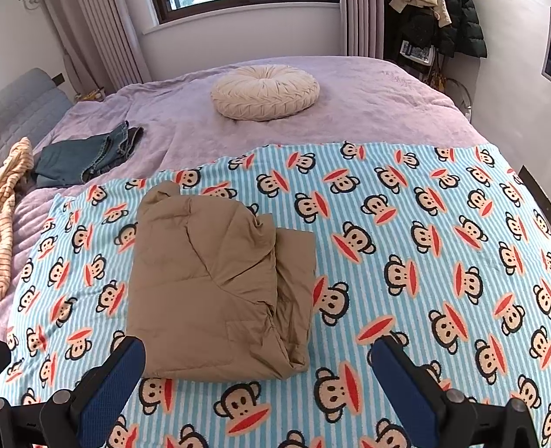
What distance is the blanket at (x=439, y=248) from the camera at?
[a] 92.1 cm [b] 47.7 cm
b
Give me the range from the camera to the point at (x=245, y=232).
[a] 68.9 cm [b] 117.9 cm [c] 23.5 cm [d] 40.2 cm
d
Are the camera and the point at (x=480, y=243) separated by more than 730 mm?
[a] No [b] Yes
a
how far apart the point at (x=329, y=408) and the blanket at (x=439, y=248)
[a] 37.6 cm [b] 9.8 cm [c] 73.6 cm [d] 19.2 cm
a
